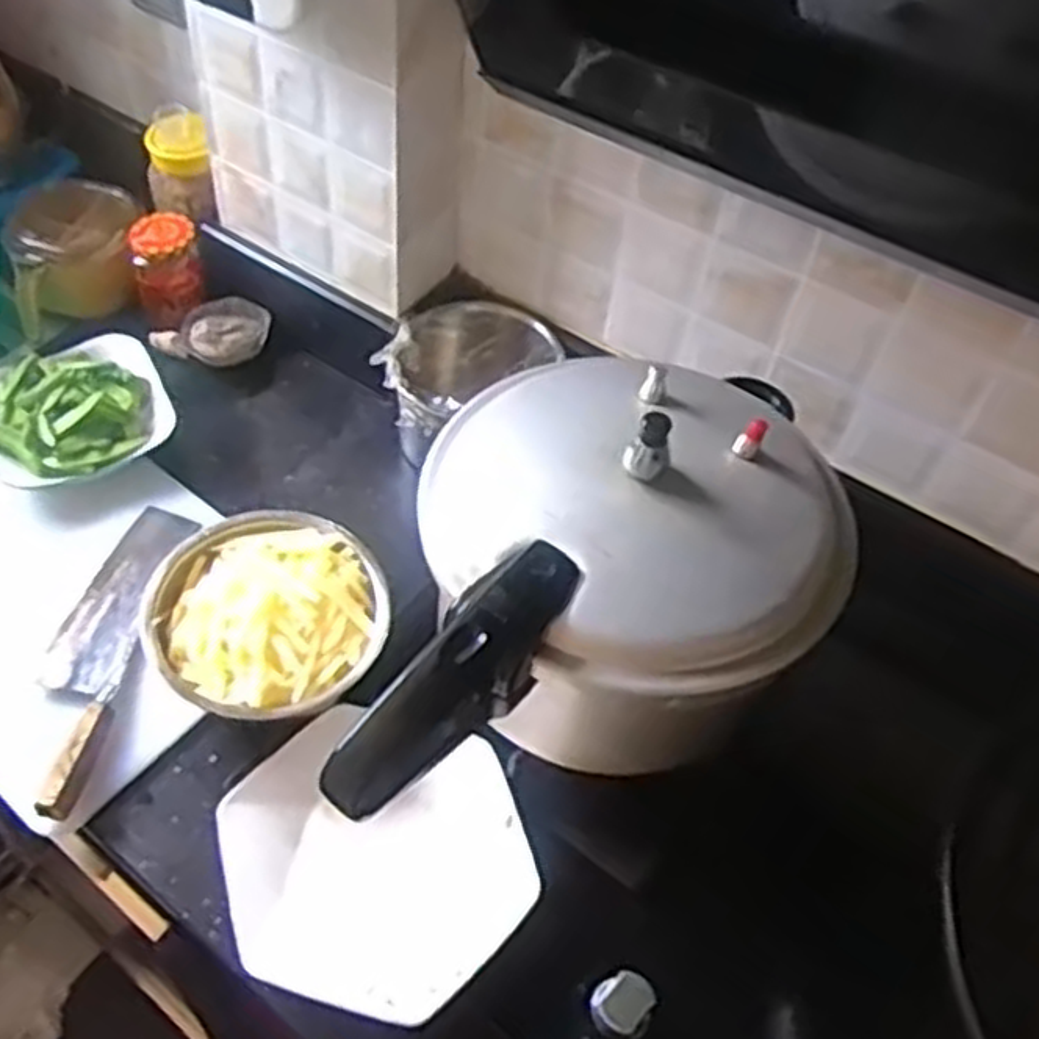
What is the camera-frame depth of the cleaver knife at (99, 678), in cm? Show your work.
Edges: (172, 513), (37, 813)
True span parallel to the image plane ≈ 27.4 cm
Span in the image = sqrt((172 - 37)^2 + (813 - 513)^2) = 329 px
Focal length ≈ 1050 px
Distance from the camera = focal length * true span / span in the image = 1050 * 27.4 / 329 = 87.4 cm
